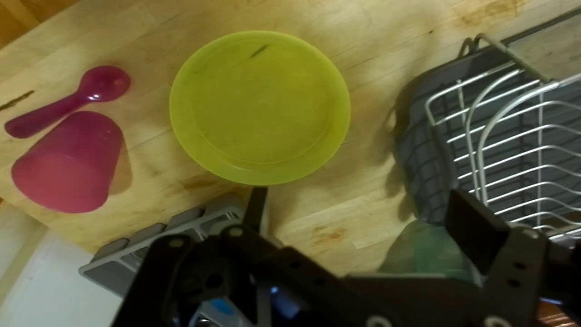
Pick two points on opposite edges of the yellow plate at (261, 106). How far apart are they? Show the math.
True size ≈ 18.2 cm
Edge pixels: (169, 108), (350, 108)
Apparent size = 350 − 169 = 181 px
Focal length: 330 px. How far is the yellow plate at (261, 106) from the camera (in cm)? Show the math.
Distance from the camera = focal length × true size ÷ apparent size = 330 × 18.2 ÷ 181 = 33.2 cm
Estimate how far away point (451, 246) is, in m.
0.401
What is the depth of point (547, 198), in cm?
41.2
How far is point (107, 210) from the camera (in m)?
0.445
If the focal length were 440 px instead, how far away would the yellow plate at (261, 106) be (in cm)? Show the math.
Distance from the camera = focal length × true size ÷ apparent size = 440 × 18.2 ÷ 181 = 44.2 cm
